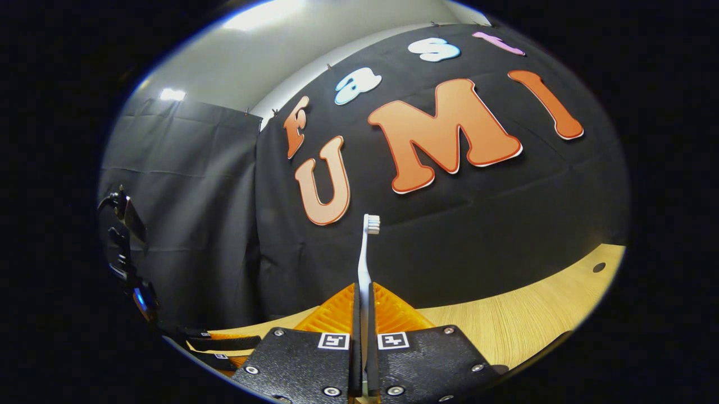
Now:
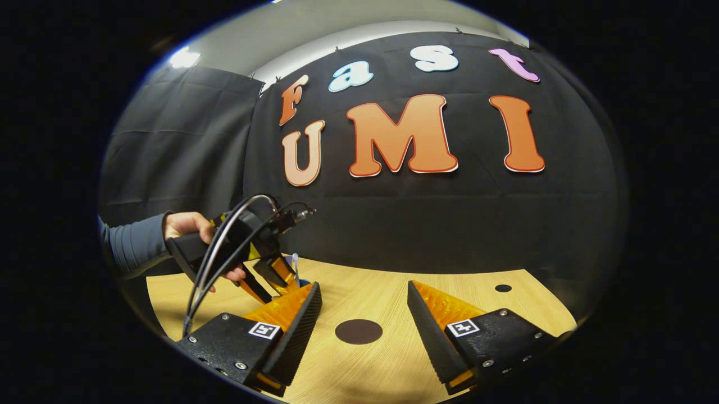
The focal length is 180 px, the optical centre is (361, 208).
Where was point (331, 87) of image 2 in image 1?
[338, 101]
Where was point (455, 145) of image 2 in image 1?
[507, 124]
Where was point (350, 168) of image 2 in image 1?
[392, 183]
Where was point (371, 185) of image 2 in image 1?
[425, 200]
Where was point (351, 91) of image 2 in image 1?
[363, 98]
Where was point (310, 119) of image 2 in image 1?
[323, 140]
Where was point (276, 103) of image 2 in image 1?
[279, 136]
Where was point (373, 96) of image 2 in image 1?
[392, 96]
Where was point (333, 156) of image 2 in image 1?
[364, 176]
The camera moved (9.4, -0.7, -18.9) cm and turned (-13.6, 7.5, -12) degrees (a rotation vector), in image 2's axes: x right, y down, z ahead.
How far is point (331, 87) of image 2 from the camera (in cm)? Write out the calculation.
In image 1: (338, 101)
Lens distortion: too large to triangulate
Estimated depth ~ 68.2 cm
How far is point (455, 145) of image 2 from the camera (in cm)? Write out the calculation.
In image 1: (507, 124)
Lens distortion: too large to triangulate
Estimated depth ~ 47.3 cm
